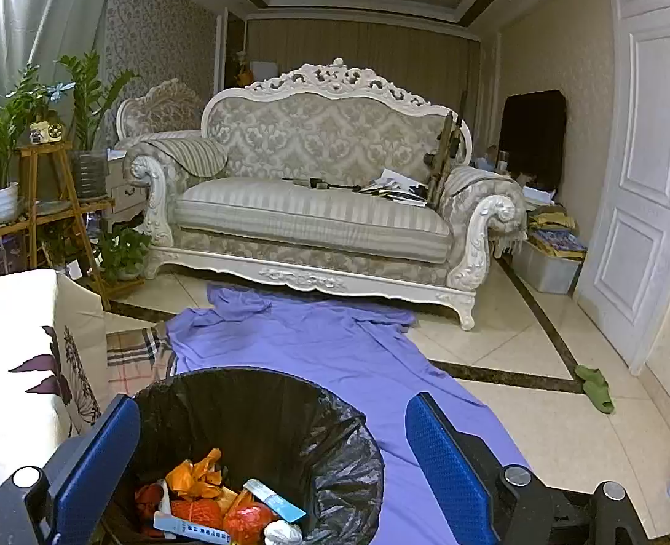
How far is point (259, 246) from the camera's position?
169.7cm

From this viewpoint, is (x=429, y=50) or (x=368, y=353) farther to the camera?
(x=429, y=50)

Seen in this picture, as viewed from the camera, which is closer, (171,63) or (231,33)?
(171,63)

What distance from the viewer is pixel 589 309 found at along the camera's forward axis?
6.857ft

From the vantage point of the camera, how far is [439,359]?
1.469 m

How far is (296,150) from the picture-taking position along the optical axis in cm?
213.0

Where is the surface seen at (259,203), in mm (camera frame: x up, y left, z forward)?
(303, 327, 1625)

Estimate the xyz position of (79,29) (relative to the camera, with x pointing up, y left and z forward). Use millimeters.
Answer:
(1283, 1211, 1301)

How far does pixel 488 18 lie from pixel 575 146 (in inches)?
96.59

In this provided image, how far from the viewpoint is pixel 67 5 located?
1.145 metres

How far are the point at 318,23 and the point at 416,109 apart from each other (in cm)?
385.0

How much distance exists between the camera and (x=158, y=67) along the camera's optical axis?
3.228 metres

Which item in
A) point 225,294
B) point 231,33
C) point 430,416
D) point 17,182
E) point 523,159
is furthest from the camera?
point 231,33

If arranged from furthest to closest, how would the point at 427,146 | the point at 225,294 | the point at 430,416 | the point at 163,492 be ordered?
the point at 427,146
the point at 225,294
the point at 163,492
the point at 430,416

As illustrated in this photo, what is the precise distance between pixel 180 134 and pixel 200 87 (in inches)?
86.90

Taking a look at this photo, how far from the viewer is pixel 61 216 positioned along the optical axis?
3.947 ft

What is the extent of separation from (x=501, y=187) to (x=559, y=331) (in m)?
0.901

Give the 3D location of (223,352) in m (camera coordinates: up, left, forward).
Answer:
(-0.293, 0.404, 1.321)

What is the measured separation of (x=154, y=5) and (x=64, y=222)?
2998 millimetres

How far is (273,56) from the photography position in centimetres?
500.5

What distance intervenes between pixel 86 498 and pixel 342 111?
90.55 inches

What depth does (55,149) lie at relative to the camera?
43.44 inches

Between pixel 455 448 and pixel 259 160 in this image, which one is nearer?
pixel 455 448
